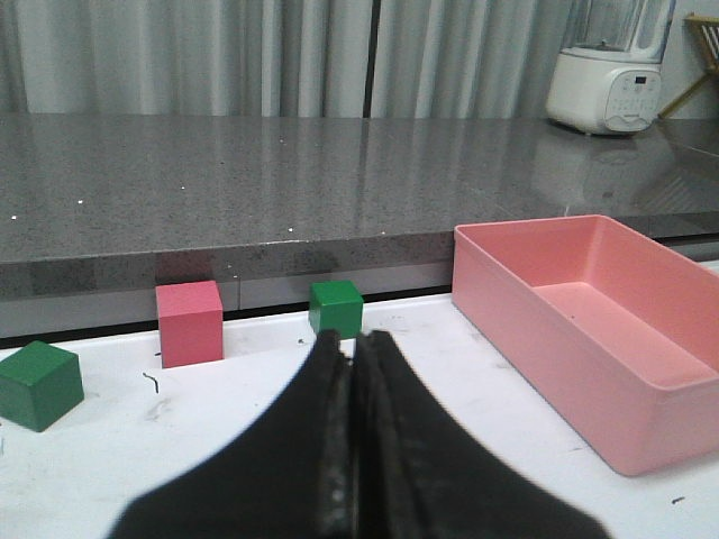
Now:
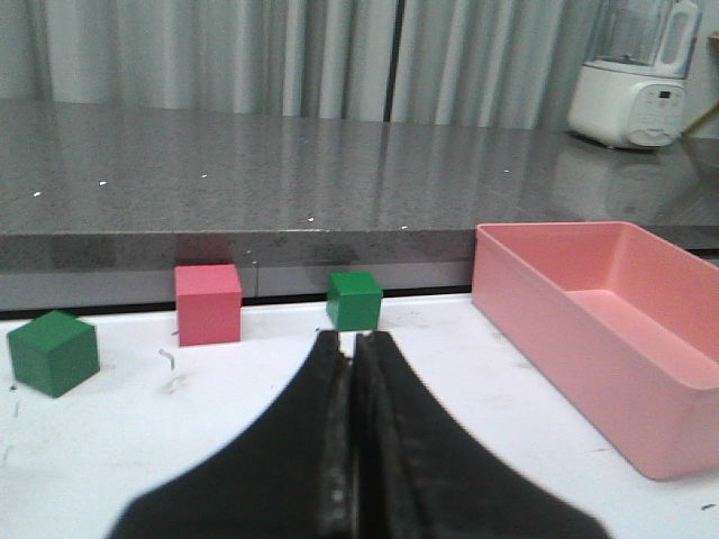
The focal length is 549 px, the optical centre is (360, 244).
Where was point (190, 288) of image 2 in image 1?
[171, 308]
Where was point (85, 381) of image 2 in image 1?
[69, 411]
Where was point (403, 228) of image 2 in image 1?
[383, 233]
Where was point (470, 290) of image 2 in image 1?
[450, 290]
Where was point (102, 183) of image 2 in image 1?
[80, 202]
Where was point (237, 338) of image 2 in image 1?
[220, 356]
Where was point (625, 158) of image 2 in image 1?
[602, 145]
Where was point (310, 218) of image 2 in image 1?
[290, 228]
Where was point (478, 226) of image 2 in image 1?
[455, 227]
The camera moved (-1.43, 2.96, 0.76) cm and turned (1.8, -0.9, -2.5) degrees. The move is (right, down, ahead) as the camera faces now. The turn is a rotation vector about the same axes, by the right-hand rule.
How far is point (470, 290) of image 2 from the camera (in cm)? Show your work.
In image 1: (450, 290)
Lens distortion: small
With the camera's turn undone = (450, 290) rotated by (-1.8, 0.9, 2.5) degrees = (457, 312)
Shift in y = 312 - 290 = 22 px
Pixels from centre = 312 - 244 = 68 px
Depth = (focal length * move down - pixels from centre * move ahead) / shift = (549 * 2.96 - 68 * 0.76) / 22 = (1625.04 - 51.68) / 22 = 1573.36 / 22 = 71.5 cm
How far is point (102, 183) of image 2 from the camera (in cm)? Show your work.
In image 1: (80, 202)
Lens distortion: small
With the camera's turn undone = (80, 202) rotated by (-1.8, 0.9, 2.5) degrees = (93, 208)
Shift in y = 208 - 183 = 25 px
Pixels from centre = 208 - 244 = -36 px
Depth = (focal length * move down - pixels from centre * move ahead) / shift = (549 * 2.96 - (-36) * 0.76) / 25 = (1625.04 - (-27.36)) / 25 = 1652.4 / 25 = 66.1 cm
